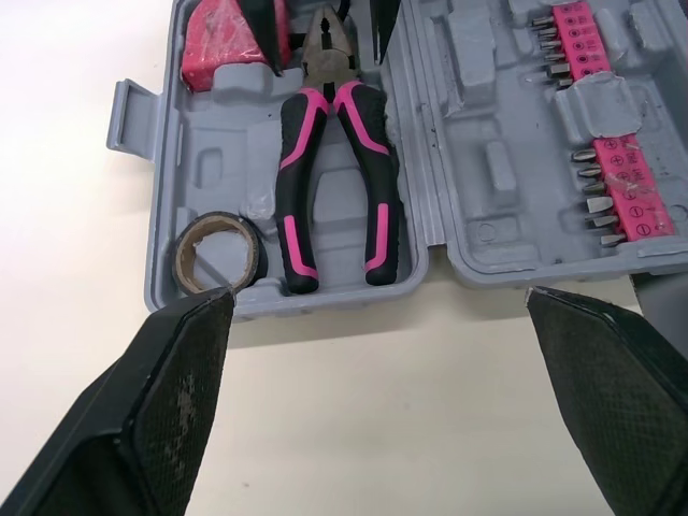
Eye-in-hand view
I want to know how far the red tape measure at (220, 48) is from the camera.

Around 9 in

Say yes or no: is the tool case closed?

No, the tool case is lying open.

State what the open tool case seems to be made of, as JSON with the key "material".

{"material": "plastic"}

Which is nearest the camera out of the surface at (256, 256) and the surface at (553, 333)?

The surface at (553, 333)

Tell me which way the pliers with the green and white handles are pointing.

The pliers' handles are black and pink, not green and white, and their jaws point toward the top of the photo.

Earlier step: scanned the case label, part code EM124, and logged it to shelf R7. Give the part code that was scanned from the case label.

Part code EM124

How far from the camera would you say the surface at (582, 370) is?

Around 3 in

